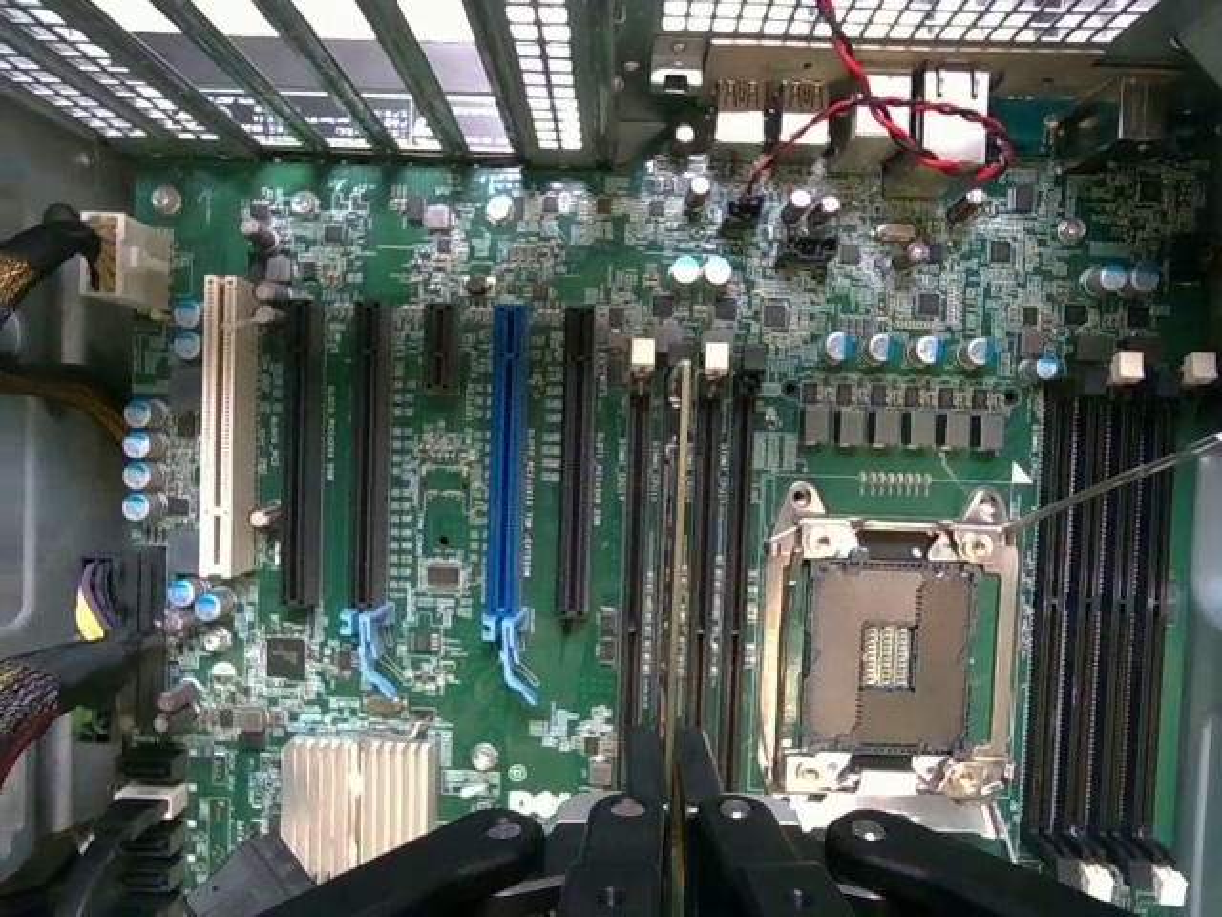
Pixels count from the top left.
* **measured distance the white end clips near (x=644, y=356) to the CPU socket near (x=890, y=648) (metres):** 0.116
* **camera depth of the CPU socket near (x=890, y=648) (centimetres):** 22.8
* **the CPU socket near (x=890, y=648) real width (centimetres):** 7.8
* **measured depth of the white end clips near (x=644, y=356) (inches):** 8.2
